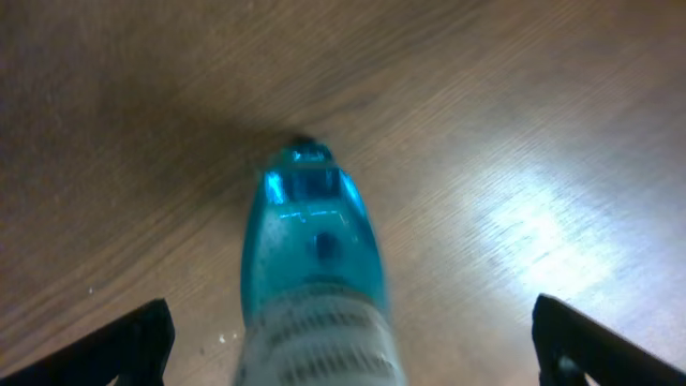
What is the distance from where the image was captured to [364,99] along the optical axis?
205 millimetres

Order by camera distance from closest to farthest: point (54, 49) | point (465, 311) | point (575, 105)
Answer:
point (54, 49)
point (575, 105)
point (465, 311)

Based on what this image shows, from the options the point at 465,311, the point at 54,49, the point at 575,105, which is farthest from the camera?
the point at 465,311

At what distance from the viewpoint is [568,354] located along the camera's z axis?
0.079 metres

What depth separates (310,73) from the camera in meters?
0.200

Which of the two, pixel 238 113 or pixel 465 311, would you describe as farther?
pixel 465 311

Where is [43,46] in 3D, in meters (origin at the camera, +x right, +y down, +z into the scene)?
(-0.162, -0.079, 0.188)

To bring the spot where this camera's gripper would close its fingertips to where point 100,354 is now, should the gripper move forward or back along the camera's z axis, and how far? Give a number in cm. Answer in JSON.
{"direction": "back", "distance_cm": 2.7}

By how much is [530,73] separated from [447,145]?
0.213 ft

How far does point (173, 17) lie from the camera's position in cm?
19.0

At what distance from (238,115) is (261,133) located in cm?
1.6

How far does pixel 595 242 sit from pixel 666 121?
0.088 meters

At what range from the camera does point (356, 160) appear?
212 millimetres

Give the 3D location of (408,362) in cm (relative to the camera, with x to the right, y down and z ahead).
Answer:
(4.8, 12.0, 24.3)

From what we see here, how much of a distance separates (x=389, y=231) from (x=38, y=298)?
0.736ft

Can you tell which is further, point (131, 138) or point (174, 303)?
point (174, 303)

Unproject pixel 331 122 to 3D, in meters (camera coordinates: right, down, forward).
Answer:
(-0.005, -0.041, 0.206)

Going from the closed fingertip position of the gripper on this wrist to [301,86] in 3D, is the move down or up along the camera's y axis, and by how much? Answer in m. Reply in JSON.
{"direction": "up", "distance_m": 0.096}

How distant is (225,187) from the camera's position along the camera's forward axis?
0.687 ft

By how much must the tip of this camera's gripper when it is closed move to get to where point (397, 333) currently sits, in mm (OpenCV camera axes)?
(39, 63, 143)

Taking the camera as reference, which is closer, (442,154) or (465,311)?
(442,154)

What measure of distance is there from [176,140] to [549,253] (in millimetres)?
250

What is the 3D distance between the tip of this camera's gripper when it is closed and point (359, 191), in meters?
0.126

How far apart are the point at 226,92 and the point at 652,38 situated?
257mm

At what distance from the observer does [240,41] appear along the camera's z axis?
19.4 centimetres

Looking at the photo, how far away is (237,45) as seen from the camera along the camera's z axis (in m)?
0.194

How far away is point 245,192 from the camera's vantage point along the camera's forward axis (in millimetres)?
211
